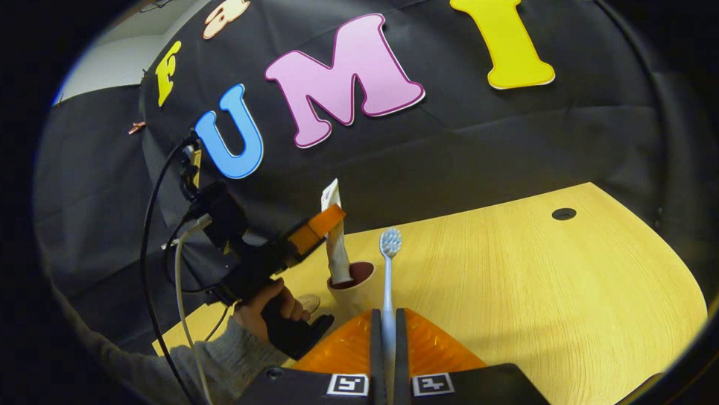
the bench at (542, 288) distance from viewpoint ... 0.213 m.
the spot at pixel (406, 221) distance from viewpoint ... 0.640 m.
the spot at pixel (412, 126) distance from viewpoint ... 0.493 m.
the spot at pixel (316, 49) distance from viewpoint ... 0.471 m.
the spot at pixel (563, 294) distance from viewpoint ... 0.180 m.
